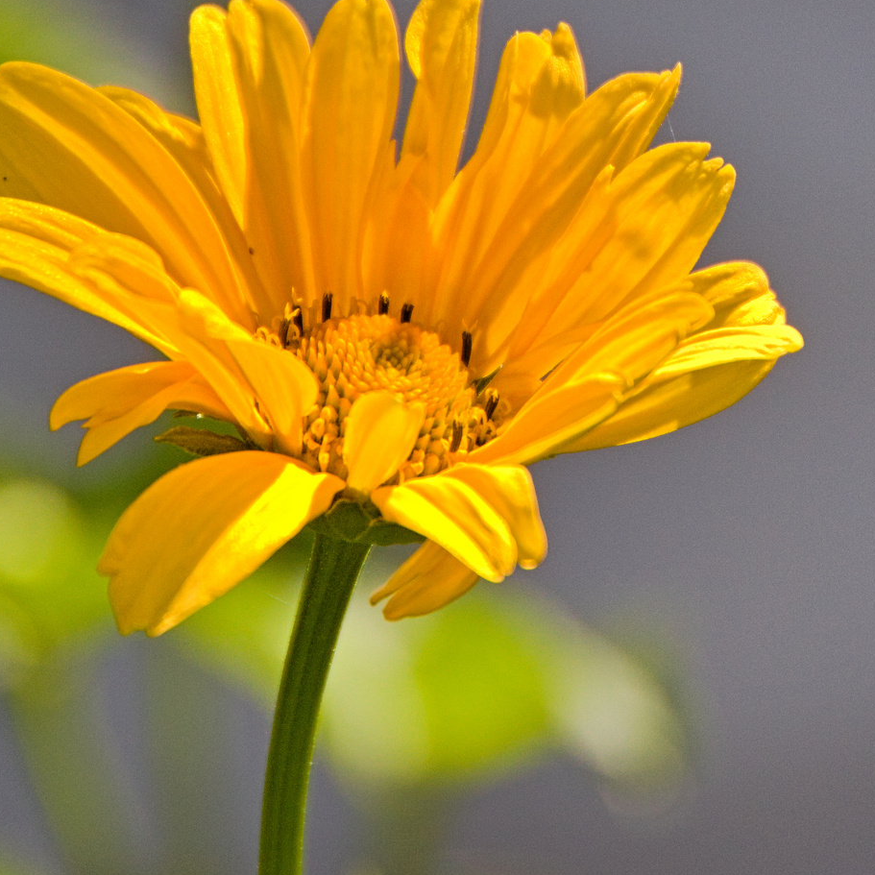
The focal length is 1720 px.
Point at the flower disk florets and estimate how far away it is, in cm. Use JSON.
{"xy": [392, 372], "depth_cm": 13.1}
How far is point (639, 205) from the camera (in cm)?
11.8
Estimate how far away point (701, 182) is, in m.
0.117
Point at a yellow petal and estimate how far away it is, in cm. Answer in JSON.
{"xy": [347, 132], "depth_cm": 12.1}
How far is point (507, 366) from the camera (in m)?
0.132
